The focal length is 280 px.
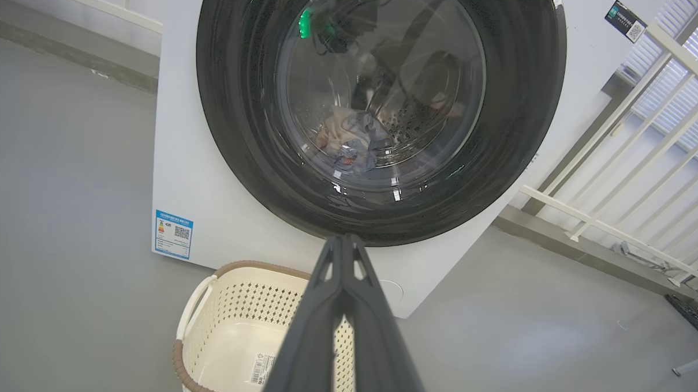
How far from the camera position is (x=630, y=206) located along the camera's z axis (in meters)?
1.184

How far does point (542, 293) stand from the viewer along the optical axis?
993 millimetres

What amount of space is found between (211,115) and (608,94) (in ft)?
4.440

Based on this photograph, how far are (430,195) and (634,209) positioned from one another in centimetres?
133.4

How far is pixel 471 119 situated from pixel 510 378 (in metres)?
0.628

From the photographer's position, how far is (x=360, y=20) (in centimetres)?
36.3

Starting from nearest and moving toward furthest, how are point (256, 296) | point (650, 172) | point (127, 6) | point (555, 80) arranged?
point (555, 80) < point (256, 296) < point (127, 6) < point (650, 172)

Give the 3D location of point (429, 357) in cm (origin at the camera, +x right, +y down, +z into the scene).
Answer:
(17.4, 35.2, 61.1)

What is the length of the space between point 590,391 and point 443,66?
923 mm

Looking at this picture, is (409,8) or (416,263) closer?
(409,8)

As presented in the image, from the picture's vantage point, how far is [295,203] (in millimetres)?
428

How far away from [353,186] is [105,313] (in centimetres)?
44.2

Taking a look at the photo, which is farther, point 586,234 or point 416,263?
point 586,234

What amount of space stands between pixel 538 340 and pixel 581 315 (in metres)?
0.334

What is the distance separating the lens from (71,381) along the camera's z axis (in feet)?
1.163

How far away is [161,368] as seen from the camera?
0.411 metres

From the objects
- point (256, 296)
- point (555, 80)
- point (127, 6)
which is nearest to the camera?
point (555, 80)

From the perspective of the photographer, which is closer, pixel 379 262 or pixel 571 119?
pixel 571 119

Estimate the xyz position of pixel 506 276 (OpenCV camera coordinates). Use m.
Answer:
(0.557, 0.286, 0.990)

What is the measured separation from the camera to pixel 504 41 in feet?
1.073

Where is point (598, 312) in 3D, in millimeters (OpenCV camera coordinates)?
(943, 444, 1028)

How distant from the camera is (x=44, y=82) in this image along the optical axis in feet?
2.674

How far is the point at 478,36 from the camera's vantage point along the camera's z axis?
342 mm
